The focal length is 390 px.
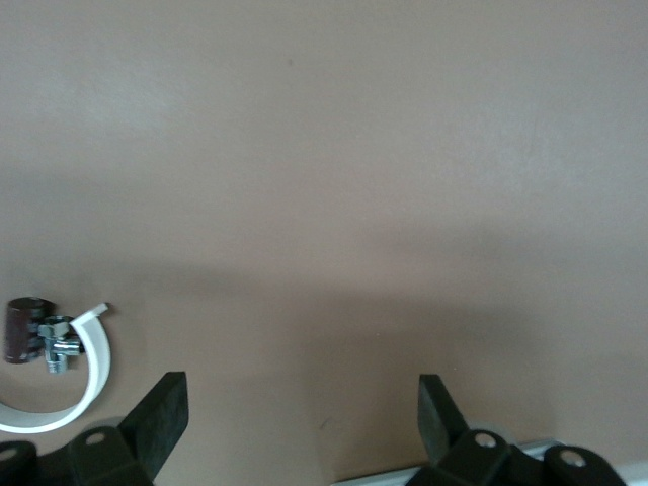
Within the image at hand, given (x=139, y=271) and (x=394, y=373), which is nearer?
(x=139, y=271)

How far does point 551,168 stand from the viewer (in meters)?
0.39

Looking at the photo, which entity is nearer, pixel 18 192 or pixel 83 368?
pixel 18 192

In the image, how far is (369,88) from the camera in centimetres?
37.0

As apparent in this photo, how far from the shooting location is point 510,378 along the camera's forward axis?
1.449 feet

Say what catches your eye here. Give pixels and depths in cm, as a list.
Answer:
- white curved strip (99, 362): 39.8 cm

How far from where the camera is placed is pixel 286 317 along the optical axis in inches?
16.33

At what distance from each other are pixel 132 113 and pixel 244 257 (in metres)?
0.17

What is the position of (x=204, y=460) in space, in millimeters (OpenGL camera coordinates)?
(-142, -245, -448)

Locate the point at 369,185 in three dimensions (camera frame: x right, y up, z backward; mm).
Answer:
(41, 61, -389)

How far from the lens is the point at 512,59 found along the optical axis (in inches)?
14.54

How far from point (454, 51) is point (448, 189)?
0.425ft

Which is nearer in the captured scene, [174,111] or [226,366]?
[174,111]

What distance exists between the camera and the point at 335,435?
17.63 inches

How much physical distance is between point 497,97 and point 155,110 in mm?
326

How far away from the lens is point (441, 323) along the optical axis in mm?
424

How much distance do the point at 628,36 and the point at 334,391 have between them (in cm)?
45.8

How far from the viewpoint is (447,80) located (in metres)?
0.37
